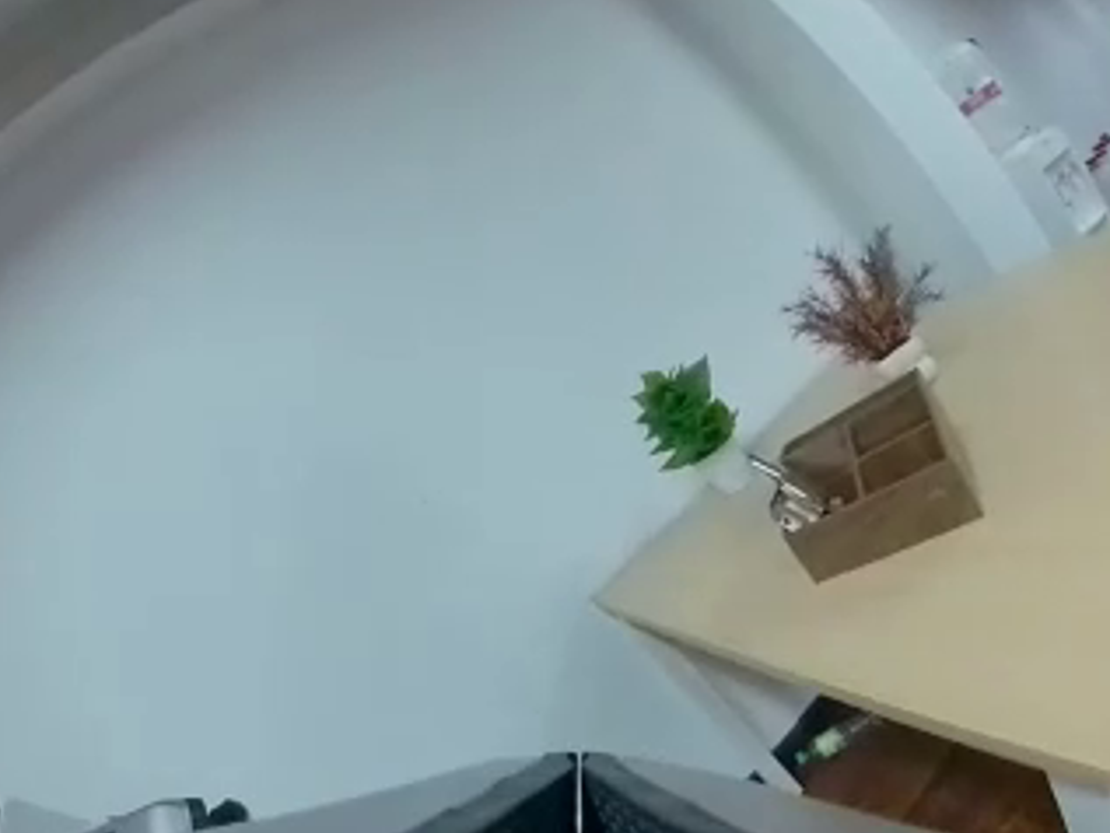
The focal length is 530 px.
Question: what depth is the green plant @ (688, 414) at
(Unit: cm)
Answer: around 98.5 centimetres

Question: How much is the width of the green plant @ (688, 414) (cm)?
Answer: around 16.0 centimetres

